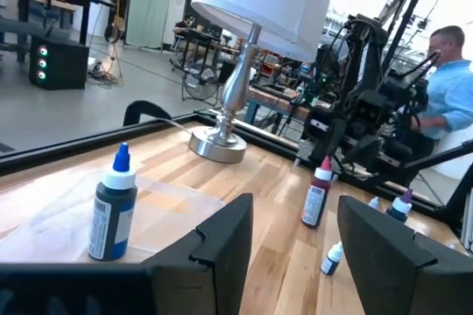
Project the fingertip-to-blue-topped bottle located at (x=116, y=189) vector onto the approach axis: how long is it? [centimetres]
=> 13.8
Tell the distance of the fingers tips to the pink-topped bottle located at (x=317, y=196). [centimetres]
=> 36.5
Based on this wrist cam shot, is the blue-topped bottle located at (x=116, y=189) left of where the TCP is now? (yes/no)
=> yes
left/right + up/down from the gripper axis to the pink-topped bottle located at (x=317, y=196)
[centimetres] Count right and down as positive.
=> [5.8, 15.9]
